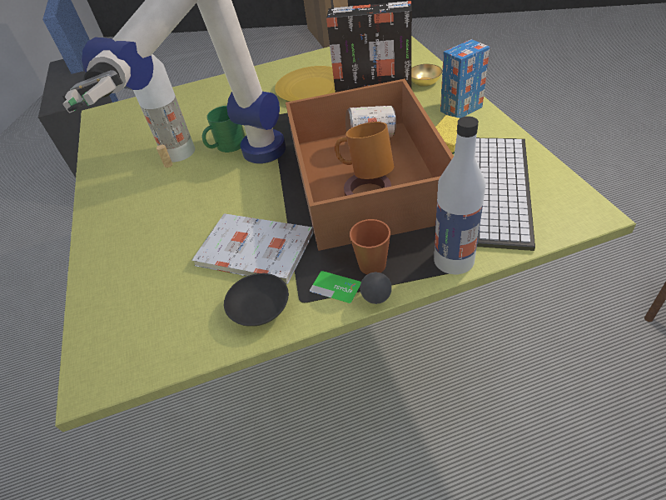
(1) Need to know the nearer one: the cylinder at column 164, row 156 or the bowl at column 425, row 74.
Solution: the cylinder
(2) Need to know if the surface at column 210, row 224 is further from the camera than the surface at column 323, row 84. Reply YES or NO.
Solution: NO
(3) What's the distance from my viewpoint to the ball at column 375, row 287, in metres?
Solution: about 0.84 metres
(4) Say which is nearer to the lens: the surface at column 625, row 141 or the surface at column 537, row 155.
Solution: the surface at column 537, row 155
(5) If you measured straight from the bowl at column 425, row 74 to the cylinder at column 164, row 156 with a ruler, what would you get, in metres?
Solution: about 0.78 metres
